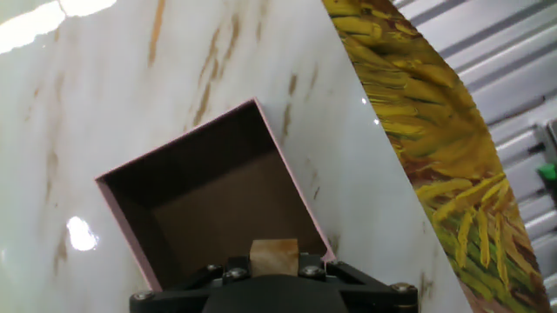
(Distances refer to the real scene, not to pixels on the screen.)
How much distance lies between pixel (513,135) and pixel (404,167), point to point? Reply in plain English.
That's roughly 108 mm.
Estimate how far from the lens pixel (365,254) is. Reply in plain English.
It's 383 mm away.
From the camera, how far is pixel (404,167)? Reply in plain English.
Approximately 379 mm.
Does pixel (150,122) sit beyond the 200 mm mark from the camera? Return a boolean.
true
